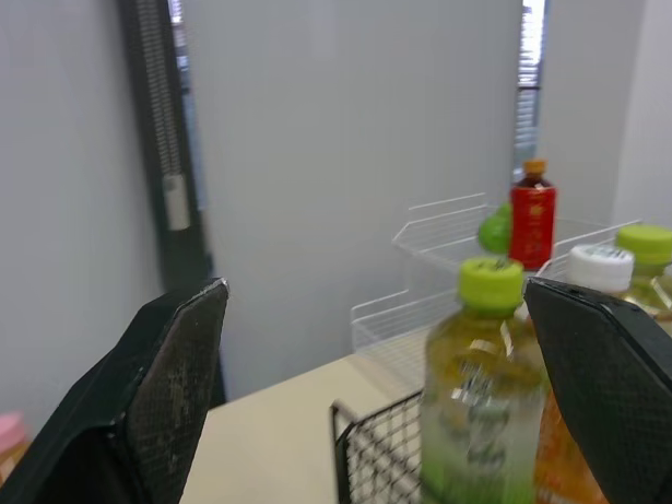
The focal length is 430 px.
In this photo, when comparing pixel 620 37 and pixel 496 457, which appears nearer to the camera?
pixel 496 457

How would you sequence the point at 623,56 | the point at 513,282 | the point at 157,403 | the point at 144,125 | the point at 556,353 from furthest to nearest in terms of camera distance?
1. the point at 623,56
2. the point at 144,125
3. the point at 513,282
4. the point at 556,353
5. the point at 157,403

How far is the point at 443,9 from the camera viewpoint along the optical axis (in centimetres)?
78.0

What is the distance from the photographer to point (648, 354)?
0.06 metres

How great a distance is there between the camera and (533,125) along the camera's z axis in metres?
0.95

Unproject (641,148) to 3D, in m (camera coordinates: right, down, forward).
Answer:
(0.582, -0.197, 0.800)

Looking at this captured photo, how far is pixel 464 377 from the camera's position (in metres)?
0.20

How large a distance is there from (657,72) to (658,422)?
95.4cm

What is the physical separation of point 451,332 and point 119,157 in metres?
0.52

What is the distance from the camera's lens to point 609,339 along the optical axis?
0.07 metres

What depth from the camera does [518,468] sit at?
20.5cm

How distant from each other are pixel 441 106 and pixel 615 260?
2.238ft

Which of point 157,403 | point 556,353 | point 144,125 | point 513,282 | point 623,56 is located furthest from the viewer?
point 623,56

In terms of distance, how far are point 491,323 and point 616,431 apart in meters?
0.14

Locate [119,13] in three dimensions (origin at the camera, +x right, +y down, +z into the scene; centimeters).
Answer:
(-27.0, -29.8, 53.2)

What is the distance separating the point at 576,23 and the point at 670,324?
856 millimetres

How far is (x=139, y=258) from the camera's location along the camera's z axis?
0.61 meters

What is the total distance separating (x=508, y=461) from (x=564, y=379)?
0.15 meters

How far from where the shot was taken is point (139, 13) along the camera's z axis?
1.755 ft

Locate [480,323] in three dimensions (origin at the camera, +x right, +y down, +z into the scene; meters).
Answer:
(0.070, 0.035, 0.208)

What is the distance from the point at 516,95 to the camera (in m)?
0.91

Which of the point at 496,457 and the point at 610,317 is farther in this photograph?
the point at 496,457

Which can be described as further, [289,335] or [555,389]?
[289,335]
